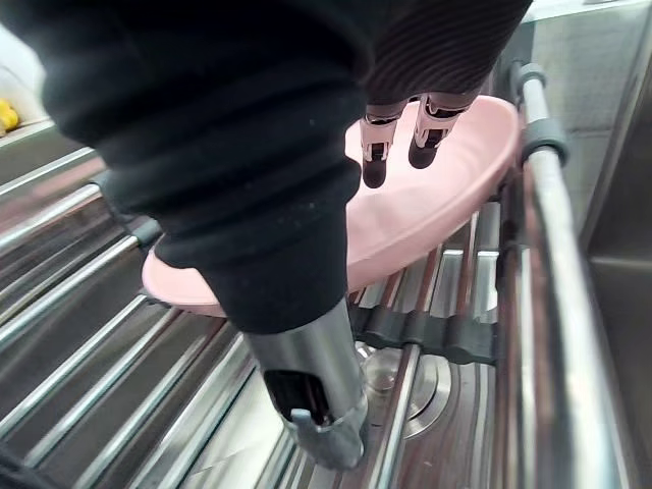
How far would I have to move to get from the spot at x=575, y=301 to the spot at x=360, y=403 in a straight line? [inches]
about 2.2 inches
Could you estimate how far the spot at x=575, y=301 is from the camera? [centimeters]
about 6.5 centimeters
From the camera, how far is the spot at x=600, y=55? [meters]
about 0.274 meters
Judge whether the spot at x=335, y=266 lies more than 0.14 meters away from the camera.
nope
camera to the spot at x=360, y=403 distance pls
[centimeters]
about 8.2 centimeters
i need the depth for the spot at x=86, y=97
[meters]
about 0.044 meters
